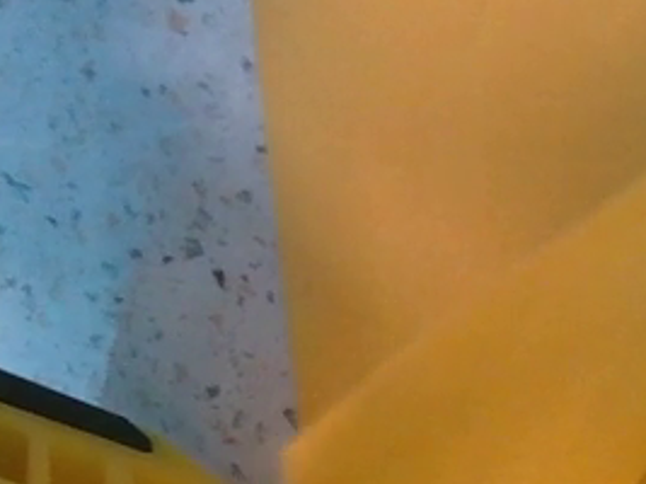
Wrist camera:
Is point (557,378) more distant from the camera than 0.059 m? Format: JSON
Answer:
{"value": true}
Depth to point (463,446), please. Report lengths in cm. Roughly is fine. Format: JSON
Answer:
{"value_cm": 9}
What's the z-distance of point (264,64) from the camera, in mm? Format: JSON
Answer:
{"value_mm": 117}
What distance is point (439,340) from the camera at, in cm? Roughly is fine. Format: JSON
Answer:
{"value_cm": 10}
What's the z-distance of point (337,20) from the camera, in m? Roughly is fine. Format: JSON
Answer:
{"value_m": 0.11}
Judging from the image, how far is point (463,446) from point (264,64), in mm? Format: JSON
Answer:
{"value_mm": 52}
